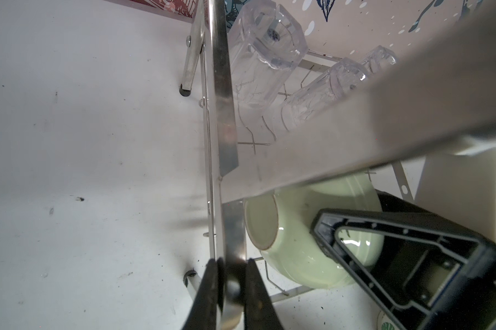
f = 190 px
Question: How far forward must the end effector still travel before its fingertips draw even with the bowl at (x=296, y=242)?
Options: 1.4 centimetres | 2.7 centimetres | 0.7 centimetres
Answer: 2.7 centimetres

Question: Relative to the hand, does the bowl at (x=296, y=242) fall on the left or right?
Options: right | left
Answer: right

